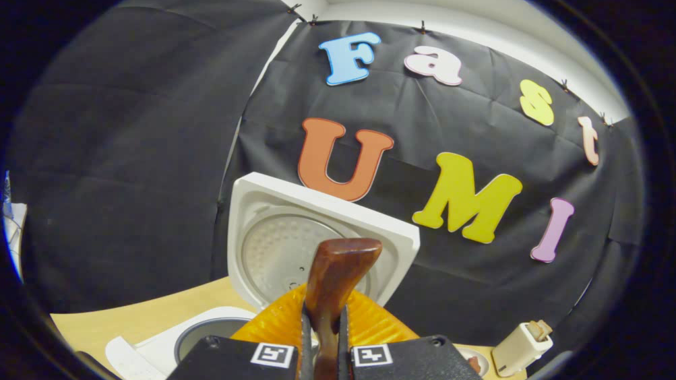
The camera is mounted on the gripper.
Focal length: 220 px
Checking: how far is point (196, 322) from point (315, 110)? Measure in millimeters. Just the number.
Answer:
812
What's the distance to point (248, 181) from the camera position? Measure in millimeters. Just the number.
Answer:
232
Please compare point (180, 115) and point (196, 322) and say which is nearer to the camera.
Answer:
point (196, 322)
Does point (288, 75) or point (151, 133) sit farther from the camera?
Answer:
point (288, 75)
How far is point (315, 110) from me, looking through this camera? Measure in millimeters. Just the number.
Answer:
780
